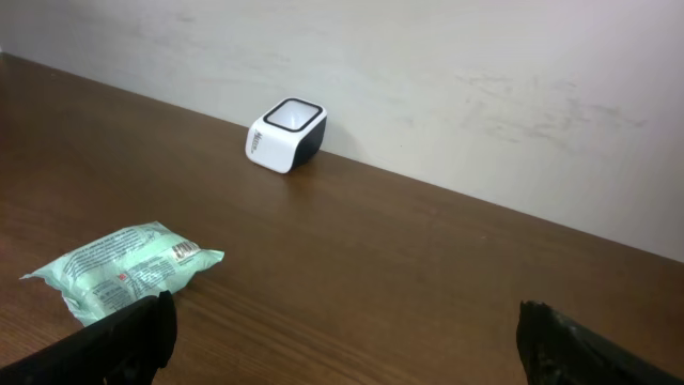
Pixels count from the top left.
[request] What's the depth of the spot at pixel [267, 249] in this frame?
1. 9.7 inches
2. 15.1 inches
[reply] 2. 15.1 inches
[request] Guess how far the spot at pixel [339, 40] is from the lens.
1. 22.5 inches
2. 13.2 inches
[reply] 1. 22.5 inches
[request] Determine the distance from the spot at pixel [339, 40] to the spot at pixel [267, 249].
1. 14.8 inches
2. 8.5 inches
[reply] 1. 14.8 inches
